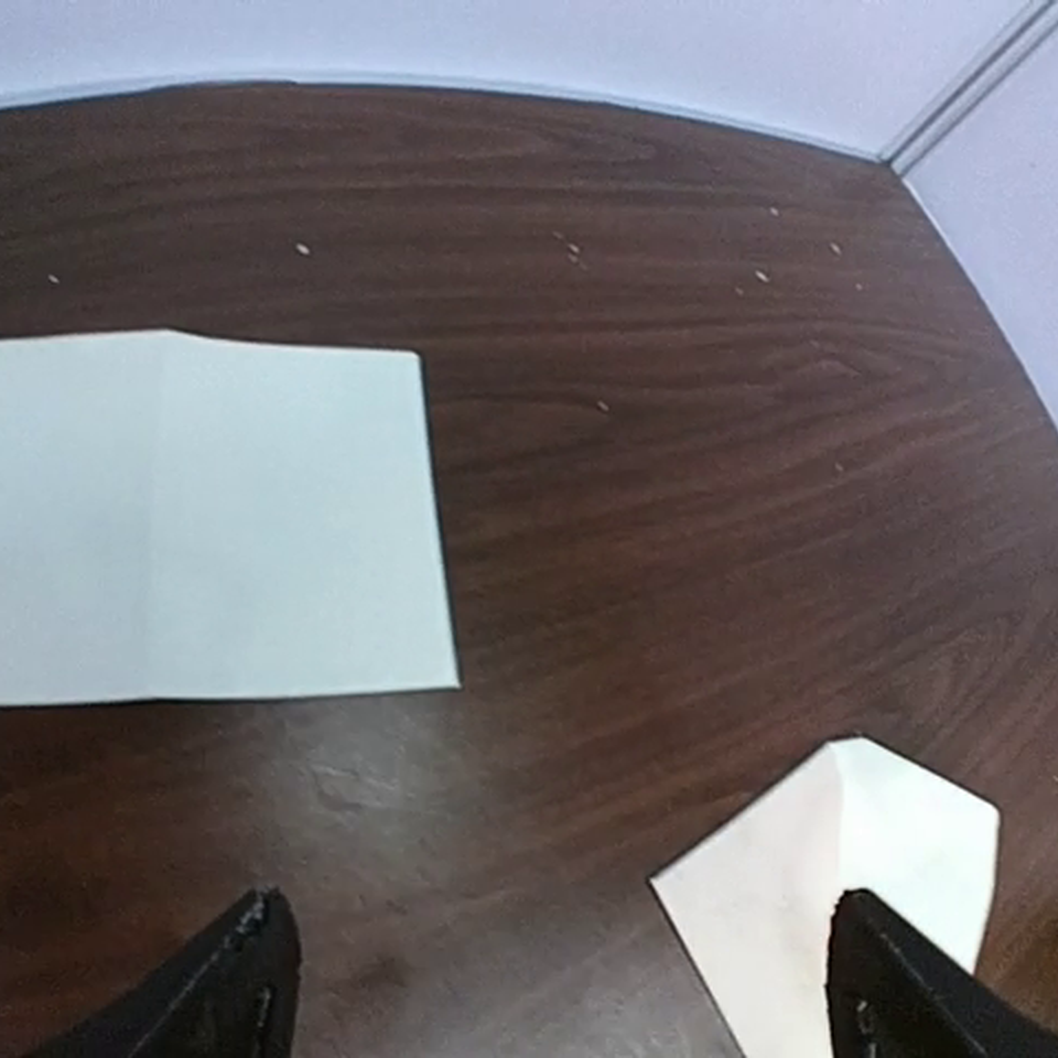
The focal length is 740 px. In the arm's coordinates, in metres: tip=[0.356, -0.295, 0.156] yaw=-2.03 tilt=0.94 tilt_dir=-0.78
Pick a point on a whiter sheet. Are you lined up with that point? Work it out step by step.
Whiter sheet: pixel (150, 512)
Where the gripper would land if lowered straight down: (373, 901)
Offset right in the picture ≈ -0.093 m
Offset up in the picture ≈ 0.120 m
Picture right, in the arm's axes = (cos(yaw), sin(yaw)) = (cos(-2.03), sin(-2.03)) = (-0.443, -0.896)
Picture up, in the arm's axes = (-sin(yaw), cos(yaw)) = (0.896, -0.443)
Move = offset right × picture right + offset up × picture up = -0.093 × (-0.443, -0.896) + 0.120 × (0.896, -0.443) = (0.149, 0.030) m
Target = tip + move = (0.356, -0.295) + (0.149, 0.030) = (0.505, -0.265) m
Length of the move = √(0.149² + 0.030²) = 0.152 m
Lined up (within 0.02 m)? 0.152 ≥ 0.02, so no
